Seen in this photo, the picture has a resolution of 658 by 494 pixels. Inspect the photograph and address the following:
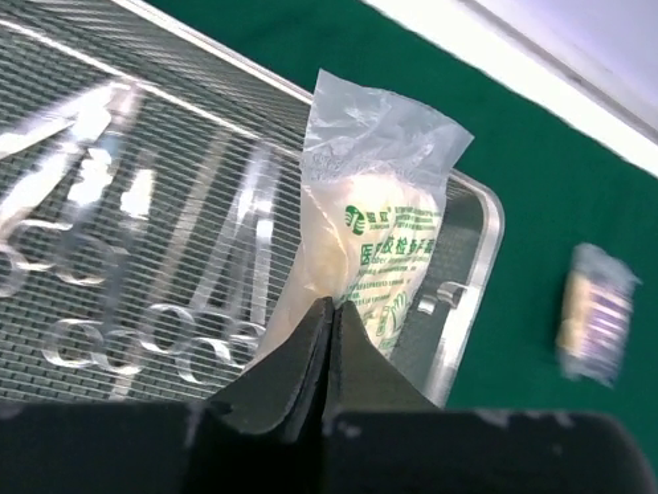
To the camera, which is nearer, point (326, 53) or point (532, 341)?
point (326, 53)

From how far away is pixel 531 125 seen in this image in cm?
43.2

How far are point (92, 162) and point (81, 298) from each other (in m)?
0.080

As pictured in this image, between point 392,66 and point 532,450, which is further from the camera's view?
point 392,66

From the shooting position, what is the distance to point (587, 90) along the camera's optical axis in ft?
1.512

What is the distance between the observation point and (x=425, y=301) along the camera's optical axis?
35.7 cm

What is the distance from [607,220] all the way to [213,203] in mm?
359

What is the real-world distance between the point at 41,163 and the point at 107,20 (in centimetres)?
8.7

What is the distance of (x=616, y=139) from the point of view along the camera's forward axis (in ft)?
1.567

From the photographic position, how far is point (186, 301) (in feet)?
1.094

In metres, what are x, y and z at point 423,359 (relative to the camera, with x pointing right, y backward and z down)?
(0.062, -0.341, 0.074)

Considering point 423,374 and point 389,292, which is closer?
point 389,292

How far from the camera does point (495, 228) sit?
335 mm

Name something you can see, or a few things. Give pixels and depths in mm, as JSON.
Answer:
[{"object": "pouch", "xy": [379, 224], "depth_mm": 155}, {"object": "tray", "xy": [458, 338], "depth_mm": 333}]

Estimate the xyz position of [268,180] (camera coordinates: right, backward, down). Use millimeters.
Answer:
(-40, -348, -44)

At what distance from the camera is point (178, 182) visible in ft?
1.073

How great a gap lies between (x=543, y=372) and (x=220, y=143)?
338mm

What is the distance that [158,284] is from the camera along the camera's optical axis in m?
0.327
